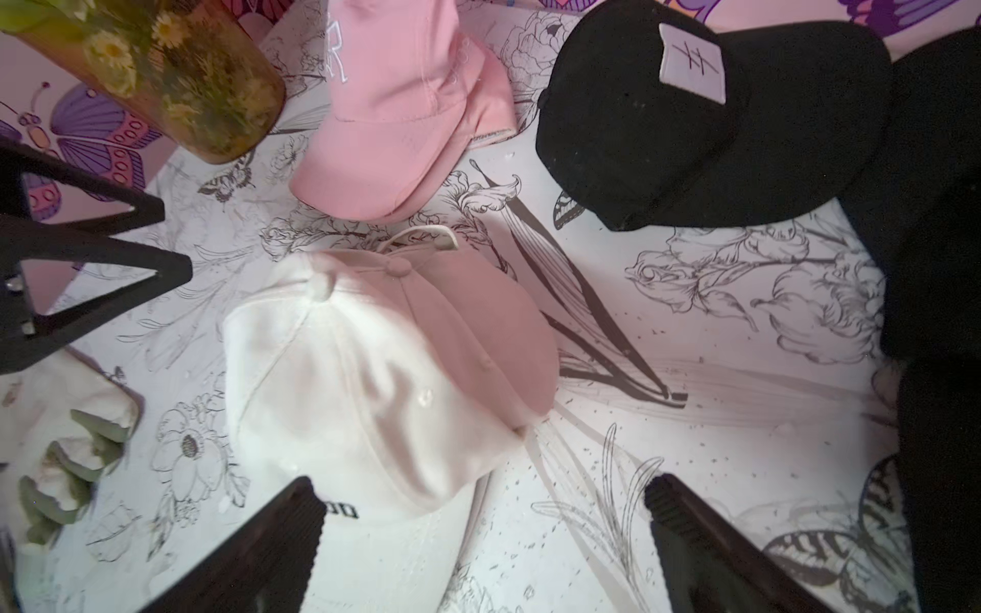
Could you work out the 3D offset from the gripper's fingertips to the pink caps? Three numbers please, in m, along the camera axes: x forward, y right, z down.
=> 0.191, -0.075, -0.190
